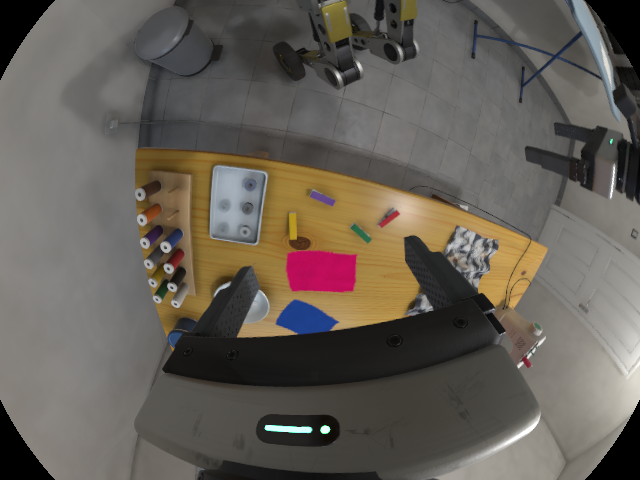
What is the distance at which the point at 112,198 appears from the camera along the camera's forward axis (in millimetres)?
661

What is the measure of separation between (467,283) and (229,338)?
10.1cm

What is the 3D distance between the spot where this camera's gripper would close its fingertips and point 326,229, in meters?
0.24

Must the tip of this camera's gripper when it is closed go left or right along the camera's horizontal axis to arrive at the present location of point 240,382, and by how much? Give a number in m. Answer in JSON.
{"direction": "left", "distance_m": 0.028}

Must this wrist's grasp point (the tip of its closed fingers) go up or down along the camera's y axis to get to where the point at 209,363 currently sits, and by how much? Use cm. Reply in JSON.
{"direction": "down", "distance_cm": 2.3}

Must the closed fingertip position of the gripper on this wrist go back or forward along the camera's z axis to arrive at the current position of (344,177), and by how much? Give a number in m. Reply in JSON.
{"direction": "forward", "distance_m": 0.197}

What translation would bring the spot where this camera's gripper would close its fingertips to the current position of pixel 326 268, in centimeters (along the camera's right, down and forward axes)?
(0.7, 3.9, 27.2)

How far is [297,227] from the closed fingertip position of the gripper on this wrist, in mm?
234

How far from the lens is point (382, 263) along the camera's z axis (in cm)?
44.0

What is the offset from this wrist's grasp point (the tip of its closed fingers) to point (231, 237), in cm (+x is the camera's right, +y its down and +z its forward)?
(-16.3, -2.2, 21.1)

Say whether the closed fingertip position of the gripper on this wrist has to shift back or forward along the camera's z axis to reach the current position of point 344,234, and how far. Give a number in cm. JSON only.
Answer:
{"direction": "forward", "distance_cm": 24.5}

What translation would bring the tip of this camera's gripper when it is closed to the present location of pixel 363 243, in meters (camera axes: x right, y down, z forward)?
(0.079, -0.010, 0.260)

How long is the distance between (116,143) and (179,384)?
113.5 cm

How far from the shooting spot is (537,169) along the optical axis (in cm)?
123.1

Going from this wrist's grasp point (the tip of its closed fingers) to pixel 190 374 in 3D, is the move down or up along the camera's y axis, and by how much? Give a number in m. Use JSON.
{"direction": "down", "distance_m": 0.027}

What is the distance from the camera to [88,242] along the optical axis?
52.6 centimetres

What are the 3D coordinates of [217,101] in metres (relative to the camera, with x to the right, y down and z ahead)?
(-0.507, -0.685, 0.829)

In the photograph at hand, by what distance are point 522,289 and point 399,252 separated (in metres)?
0.80

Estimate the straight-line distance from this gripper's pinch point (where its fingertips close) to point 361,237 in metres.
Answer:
0.25

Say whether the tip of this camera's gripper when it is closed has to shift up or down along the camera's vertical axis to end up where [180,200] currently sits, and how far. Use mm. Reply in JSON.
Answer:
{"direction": "up", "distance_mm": 85}
